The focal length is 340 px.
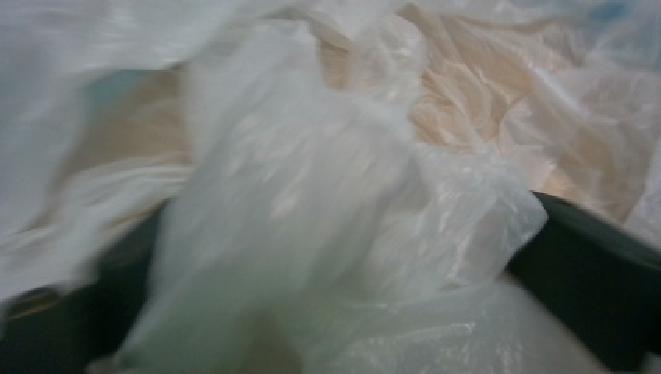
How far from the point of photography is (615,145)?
0.106 metres

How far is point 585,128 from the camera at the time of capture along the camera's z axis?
107mm

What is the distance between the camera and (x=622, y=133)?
0.106 m

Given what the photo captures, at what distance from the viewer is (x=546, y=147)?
108 mm

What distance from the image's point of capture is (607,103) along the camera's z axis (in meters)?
0.113

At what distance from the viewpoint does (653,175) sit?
0.334ft
